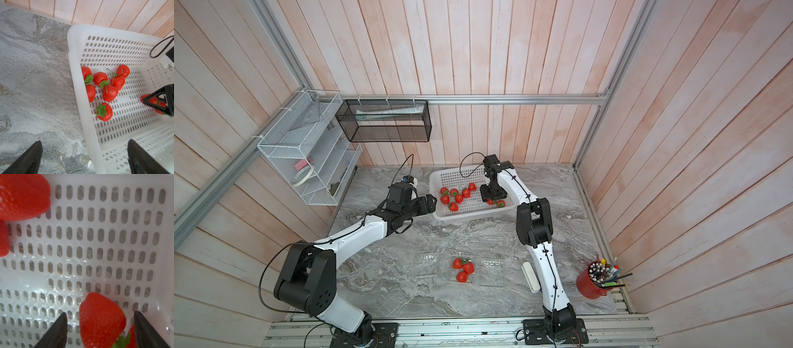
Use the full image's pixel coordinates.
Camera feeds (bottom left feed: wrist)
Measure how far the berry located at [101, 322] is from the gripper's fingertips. 2.1 cm in a straight line.
